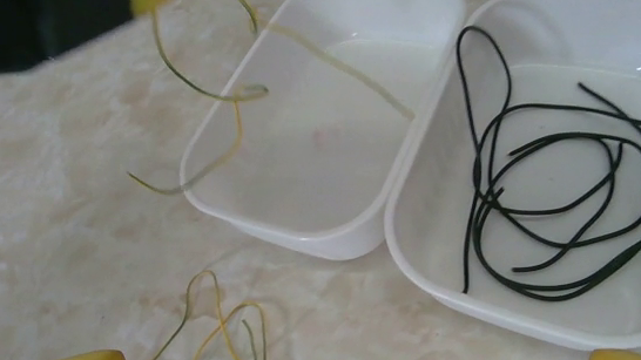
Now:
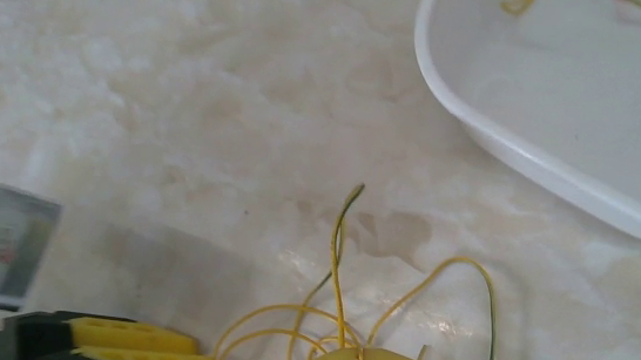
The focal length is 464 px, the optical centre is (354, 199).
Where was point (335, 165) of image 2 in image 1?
[162, 269]
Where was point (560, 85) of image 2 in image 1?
[290, 187]
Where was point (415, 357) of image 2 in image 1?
out of view
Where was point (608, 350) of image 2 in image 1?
[333, 331]
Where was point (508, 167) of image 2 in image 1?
[267, 241]
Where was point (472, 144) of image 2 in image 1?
[246, 234]
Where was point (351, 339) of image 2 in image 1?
out of view
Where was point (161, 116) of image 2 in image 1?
[37, 269]
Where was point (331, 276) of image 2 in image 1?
[164, 341]
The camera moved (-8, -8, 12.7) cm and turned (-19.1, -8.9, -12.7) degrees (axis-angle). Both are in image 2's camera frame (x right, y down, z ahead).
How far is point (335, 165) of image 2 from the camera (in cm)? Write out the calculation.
In image 1: (162, 269)
Lens distortion: small
Corrected for the turn = (162, 269) rotated by (19.1, 8.9, 12.7) degrees = (246, 79)
Disparity in x = 246 - 335 = -89 px
Pixels from centre = 246 - 354 = -108 px
Depth = (focal length * move right - pixels from centre * move ahead) / disparity = (464 * (-8) - (-108) * 12.7) / (-89) = (-3712 - (-1371.6)) / (-89) = -2340.4 / (-89) = 26.3 cm
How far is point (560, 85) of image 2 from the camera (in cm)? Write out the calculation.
In image 1: (290, 187)
Lens distortion: small
Corrected for the turn = (290, 187) rotated by (19.1, 8.9, 12.7) degrees = (383, 20)
Disparity in x = 383 - 560 = -177 px
Pixels from centre = 383 - 354 = 29 px
Depth = (focal length * move right - pixels from centre * move ahead) / disparity = (464 * (-8) - 29 * 12.7) / (-177) = (-3712 - 368.3) / (-177) = -4080.3 / (-177) = 23.1 cm
